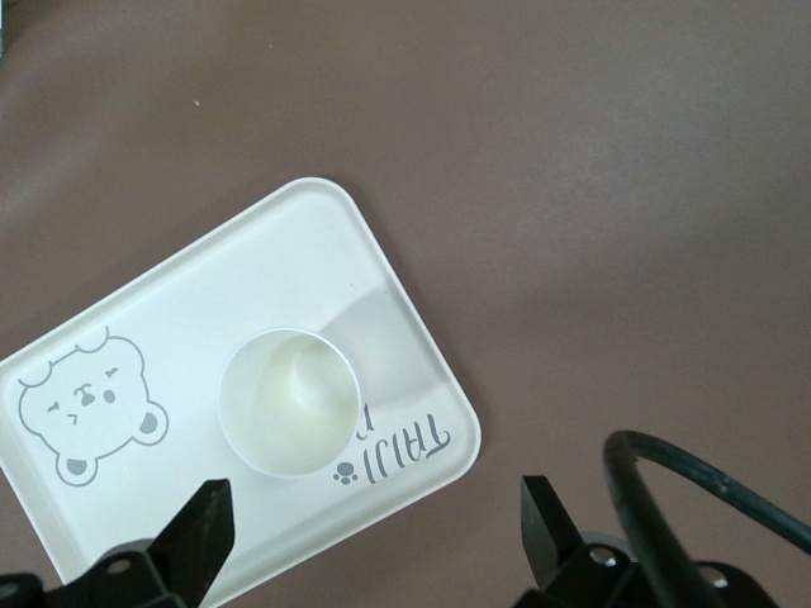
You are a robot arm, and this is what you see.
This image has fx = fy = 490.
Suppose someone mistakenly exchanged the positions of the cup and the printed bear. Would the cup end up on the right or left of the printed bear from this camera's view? left
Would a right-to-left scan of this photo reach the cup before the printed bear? yes
